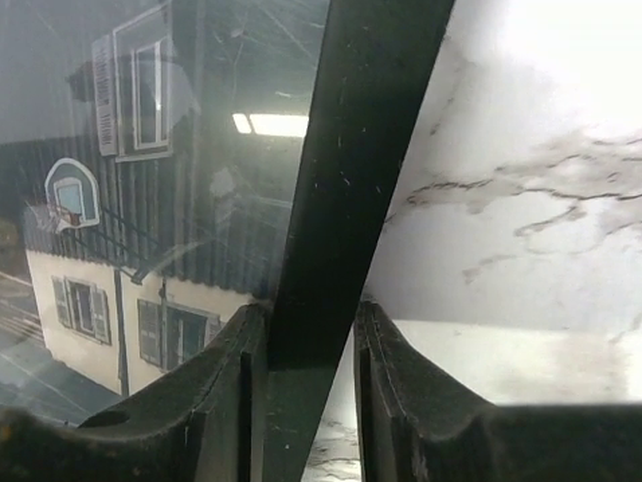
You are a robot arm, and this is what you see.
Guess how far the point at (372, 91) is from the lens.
10.6 cm.
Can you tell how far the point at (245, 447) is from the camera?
9.5 cm.
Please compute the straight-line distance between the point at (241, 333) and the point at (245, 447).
2.7 cm.
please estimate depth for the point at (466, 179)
12.1 cm.
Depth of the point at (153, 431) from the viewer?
6.3 cm.
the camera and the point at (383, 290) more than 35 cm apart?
No.
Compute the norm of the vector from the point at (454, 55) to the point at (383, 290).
6.6 cm.
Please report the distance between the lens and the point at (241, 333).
11.6 cm.
